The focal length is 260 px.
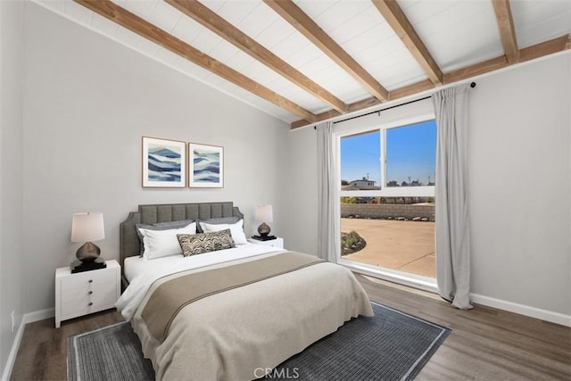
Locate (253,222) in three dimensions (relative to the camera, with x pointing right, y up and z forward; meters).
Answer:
(-0.57, -0.58, 4.66)

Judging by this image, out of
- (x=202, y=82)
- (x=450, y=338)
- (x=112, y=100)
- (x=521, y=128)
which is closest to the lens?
(x=450, y=338)

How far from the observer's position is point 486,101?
9.43ft

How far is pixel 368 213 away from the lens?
4180mm

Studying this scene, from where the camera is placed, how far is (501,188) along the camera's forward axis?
2.76m

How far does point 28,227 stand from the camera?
2.66 m

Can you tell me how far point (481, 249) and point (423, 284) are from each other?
834mm

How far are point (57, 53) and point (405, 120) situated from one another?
4285 mm

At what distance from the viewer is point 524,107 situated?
2.65 m

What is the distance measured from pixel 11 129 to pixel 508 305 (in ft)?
15.8

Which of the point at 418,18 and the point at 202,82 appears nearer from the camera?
the point at 418,18

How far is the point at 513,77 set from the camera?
2709 millimetres

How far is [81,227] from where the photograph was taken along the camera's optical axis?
8.67 feet

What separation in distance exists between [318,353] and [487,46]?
334 cm

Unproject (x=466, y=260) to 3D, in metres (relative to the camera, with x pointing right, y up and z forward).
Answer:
(2.02, -0.79, 2.92)

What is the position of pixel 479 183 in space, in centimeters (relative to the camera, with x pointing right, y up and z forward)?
(217, 8, 291)

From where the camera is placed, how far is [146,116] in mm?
3447

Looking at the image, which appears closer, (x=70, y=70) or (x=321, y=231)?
(x=70, y=70)

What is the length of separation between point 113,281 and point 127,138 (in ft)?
5.62

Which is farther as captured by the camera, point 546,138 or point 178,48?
point 178,48

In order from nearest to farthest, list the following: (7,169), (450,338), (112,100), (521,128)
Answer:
(7,169) → (450,338) → (521,128) → (112,100)

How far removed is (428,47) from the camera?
2746 mm

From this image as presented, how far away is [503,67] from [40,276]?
5336 millimetres
